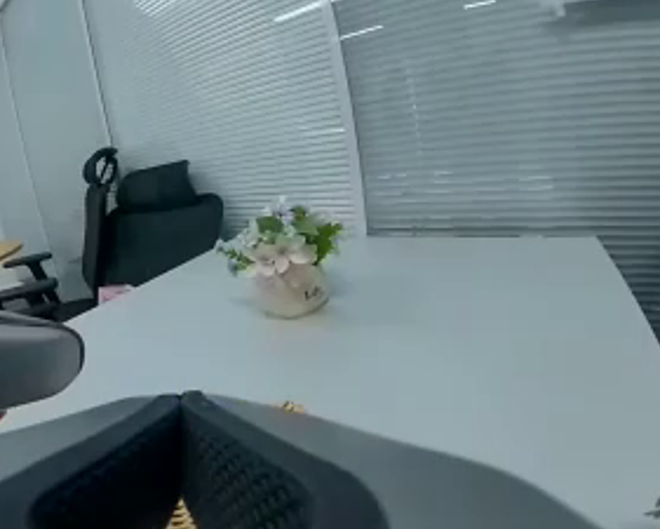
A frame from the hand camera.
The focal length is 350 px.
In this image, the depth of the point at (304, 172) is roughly 41 inches.
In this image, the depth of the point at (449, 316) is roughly 24 inches.
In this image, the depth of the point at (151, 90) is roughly 44 inches.
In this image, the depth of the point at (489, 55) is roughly 31 inches.
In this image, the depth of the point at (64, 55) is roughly 48 inches.
